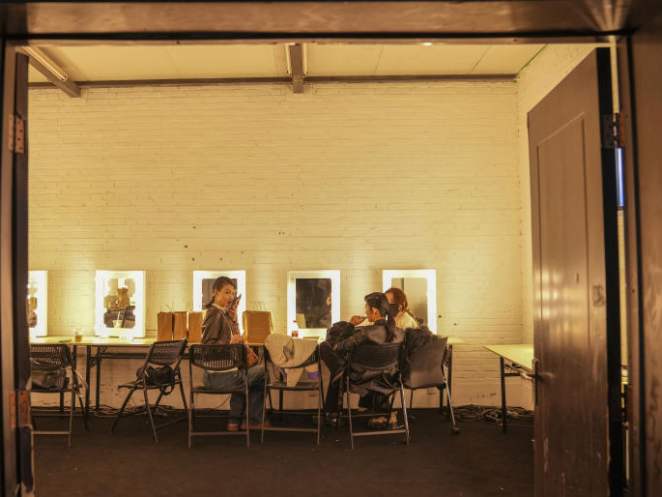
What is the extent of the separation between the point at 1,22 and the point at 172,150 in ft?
16.8

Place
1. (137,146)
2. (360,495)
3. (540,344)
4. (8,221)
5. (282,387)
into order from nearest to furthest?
(8,221)
(540,344)
(360,495)
(282,387)
(137,146)

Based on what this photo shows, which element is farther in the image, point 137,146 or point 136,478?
point 137,146

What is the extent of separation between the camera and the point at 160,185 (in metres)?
6.77

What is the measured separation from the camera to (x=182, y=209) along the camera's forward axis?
22.2 feet

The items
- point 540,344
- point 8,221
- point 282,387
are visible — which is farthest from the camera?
point 282,387

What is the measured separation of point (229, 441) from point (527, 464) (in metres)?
2.50

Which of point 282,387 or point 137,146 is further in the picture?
point 137,146

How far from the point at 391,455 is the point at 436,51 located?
386 centimetres

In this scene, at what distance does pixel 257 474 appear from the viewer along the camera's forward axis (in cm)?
454

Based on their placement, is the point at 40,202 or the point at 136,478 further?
the point at 40,202

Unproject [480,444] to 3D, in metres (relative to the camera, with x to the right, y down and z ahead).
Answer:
(1.30, 1.72, 5.49)

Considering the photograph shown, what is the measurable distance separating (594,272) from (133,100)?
5.86m

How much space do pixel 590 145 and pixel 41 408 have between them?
6.36 metres

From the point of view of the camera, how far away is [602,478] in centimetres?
214

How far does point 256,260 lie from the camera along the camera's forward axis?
679cm

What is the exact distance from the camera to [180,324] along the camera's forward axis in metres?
6.27

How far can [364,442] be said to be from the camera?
18.0 ft

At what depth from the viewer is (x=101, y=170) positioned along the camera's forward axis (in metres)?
6.76

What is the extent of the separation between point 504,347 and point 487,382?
0.90 m

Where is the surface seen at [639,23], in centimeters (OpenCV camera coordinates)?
(93, -69, 192)

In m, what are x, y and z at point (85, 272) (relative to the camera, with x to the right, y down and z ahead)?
(-2.83, 0.27, 6.78)

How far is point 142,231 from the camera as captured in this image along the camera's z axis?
6.77 meters
